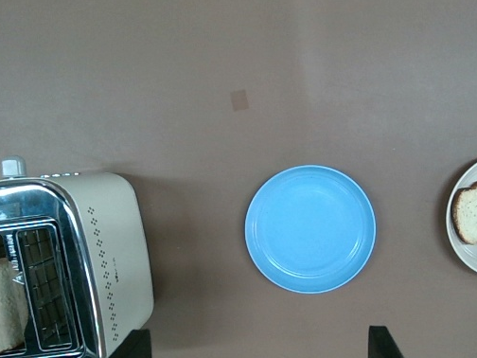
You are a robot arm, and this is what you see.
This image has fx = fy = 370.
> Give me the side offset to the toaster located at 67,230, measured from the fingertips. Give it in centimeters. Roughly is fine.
23 cm to the left.
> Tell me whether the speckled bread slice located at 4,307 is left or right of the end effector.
Left.
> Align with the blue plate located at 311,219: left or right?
Right.
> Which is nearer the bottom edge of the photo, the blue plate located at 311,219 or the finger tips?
The finger tips.
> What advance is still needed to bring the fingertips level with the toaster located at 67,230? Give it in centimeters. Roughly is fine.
About 23 cm.
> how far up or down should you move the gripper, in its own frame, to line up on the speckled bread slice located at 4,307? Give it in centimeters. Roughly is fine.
8 cm down.
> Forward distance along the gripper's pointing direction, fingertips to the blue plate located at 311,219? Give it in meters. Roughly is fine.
About 0.41 m.
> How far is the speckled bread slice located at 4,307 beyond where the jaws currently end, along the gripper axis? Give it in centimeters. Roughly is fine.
About 24 cm.
